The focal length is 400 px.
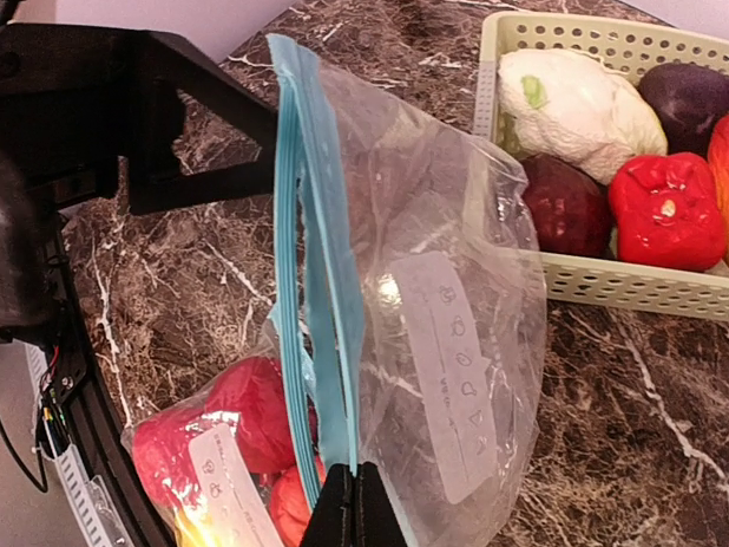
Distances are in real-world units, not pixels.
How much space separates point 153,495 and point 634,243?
0.32 meters

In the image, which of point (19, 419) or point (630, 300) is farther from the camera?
point (19, 419)

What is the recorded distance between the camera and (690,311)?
0.665ft

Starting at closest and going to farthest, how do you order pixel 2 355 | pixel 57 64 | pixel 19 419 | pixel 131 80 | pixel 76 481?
pixel 57 64 < pixel 131 80 < pixel 76 481 < pixel 19 419 < pixel 2 355

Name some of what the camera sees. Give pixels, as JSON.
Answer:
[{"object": "empty clear zip-top bag", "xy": [458, 298]}]

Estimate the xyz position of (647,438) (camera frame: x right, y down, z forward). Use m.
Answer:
(0.181, 0.104, 0.200)

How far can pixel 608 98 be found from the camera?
0.685 feet

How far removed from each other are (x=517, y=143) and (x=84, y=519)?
1.728ft

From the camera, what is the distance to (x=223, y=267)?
347 mm

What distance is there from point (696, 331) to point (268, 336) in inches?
12.48

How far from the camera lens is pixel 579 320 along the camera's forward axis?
0.797 feet

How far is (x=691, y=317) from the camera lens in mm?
216

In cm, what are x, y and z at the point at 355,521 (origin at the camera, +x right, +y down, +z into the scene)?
(-0.1, 4.9, 7.0)

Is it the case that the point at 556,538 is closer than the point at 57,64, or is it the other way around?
the point at 57,64

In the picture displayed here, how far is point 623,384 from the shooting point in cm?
21.8

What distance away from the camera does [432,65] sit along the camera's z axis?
1.205 feet

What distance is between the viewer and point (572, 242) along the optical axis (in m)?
0.20

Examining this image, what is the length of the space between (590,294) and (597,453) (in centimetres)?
10.0
